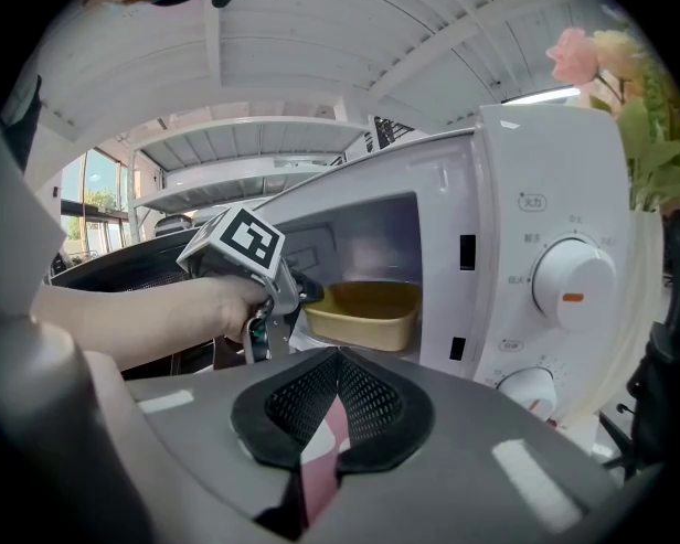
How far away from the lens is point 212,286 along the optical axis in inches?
5.05

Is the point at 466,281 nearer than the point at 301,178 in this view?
Yes

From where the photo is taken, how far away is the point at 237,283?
0.145 metres

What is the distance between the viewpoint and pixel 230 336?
141mm

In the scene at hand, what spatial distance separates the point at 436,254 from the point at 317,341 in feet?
0.647

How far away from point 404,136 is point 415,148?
15.552 feet

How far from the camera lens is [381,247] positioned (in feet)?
1.304

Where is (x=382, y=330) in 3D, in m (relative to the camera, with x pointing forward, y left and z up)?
(0.173, -0.046, -0.064)

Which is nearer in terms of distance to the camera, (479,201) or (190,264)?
(479,201)

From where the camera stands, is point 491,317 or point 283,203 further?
point 283,203

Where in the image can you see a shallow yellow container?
(364, 313)

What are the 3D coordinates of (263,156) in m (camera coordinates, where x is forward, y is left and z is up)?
(1.393, 0.778, 1.169)

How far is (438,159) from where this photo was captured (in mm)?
81

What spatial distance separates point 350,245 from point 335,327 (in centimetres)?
29.4

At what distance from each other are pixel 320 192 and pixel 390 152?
6.9cm

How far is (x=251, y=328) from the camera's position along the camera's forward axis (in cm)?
14.7

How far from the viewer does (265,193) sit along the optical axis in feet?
4.569

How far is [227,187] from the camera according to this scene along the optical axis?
3.257 ft
